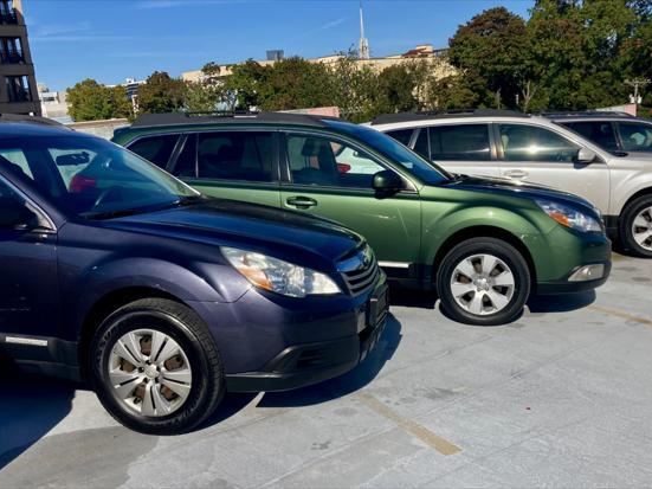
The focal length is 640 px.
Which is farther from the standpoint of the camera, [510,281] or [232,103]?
[232,103]

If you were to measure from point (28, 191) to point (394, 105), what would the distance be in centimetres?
4449

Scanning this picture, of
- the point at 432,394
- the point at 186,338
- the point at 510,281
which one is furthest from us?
the point at 510,281

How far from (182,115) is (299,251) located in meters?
3.42

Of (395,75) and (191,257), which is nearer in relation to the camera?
(191,257)

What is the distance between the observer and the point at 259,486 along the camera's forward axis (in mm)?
3043

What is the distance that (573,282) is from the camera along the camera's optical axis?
17.3 ft

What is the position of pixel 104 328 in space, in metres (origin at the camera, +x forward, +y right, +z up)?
(3.47, -1.20, -0.45)

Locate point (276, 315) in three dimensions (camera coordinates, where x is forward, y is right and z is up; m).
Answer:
(3.28, -0.26, -0.37)

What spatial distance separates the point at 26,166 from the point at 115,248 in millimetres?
861

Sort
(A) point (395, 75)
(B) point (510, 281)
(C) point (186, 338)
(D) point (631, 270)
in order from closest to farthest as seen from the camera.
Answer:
(C) point (186, 338) < (B) point (510, 281) < (D) point (631, 270) < (A) point (395, 75)

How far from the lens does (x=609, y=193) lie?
26.0 ft

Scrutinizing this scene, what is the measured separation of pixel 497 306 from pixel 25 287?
3.60 m

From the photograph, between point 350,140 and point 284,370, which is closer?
point 284,370

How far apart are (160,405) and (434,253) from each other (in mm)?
2825

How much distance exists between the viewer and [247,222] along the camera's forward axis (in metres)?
3.88

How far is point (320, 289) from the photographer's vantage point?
347 cm

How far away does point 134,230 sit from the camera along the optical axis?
11.6 feet

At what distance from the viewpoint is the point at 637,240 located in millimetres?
7965

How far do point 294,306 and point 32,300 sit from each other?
4.85ft

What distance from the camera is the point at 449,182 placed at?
5.72m

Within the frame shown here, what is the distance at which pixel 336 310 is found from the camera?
3.47 meters

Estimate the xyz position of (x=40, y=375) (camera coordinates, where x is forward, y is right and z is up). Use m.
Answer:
(3.71, -1.64, -0.76)
